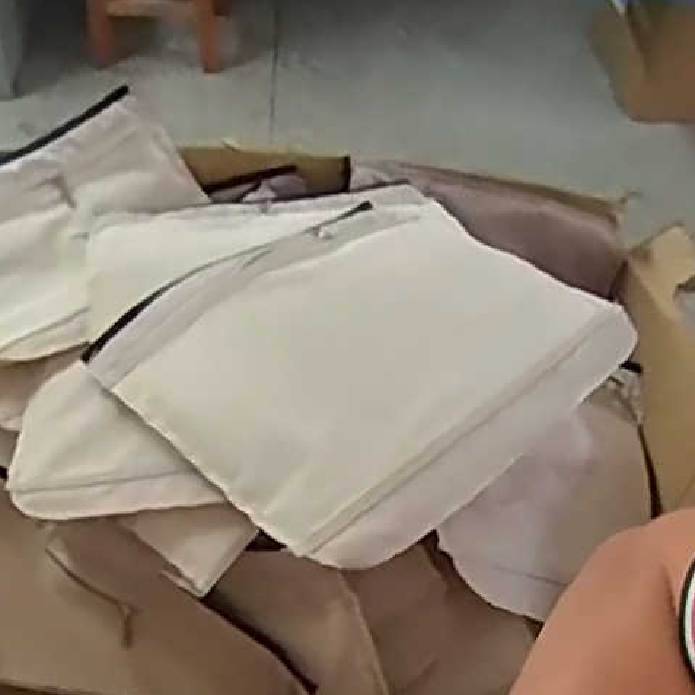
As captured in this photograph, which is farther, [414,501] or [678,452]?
[678,452]

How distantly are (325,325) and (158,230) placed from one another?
0.710ft

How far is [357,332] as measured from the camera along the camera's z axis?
64.6cm

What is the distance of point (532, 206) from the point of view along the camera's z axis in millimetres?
885

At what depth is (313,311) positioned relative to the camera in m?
0.65

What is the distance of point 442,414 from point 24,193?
44.1cm

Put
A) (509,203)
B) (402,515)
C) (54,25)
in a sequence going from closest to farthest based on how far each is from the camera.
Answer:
1. (402,515)
2. (509,203)
3. (54,25)

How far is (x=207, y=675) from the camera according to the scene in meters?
0.62

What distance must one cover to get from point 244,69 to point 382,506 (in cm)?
158.3

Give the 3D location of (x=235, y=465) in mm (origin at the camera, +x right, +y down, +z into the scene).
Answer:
(-66, 70, 579)

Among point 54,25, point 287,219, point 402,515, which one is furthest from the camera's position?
point 54,25

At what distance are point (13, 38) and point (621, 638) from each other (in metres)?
1.80

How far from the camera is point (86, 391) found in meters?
0.65

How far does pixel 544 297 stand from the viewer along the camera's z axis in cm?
67.8

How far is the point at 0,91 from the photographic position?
6.134 feet

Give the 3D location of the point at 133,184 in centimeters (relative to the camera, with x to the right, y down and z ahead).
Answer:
(-18.7, -14.0, 88.1)

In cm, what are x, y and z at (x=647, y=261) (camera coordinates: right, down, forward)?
(26.0, -7.2, 87.8)

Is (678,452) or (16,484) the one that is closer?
(16,484)

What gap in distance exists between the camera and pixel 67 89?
1.89 metres

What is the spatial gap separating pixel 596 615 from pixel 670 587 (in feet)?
0.10

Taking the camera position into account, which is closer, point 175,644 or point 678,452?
point 175,644

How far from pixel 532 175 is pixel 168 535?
1550 mm

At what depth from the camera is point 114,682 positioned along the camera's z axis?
628 millimetres
